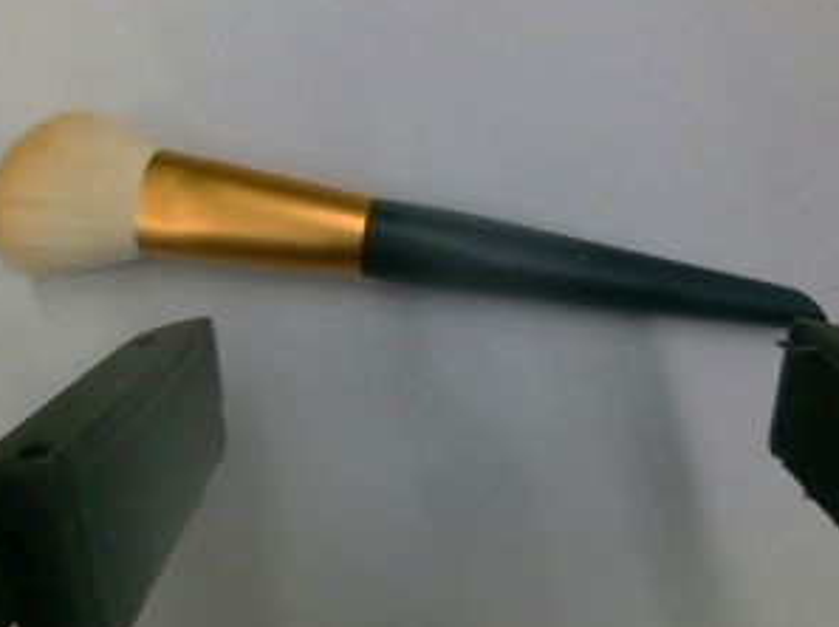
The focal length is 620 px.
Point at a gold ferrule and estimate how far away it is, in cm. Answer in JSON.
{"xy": [221, 213], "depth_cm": 12.4}
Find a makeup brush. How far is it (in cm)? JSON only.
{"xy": [100, 199], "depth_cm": 12.0}
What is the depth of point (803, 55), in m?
0.138
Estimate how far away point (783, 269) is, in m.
0.138
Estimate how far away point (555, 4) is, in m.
0.138
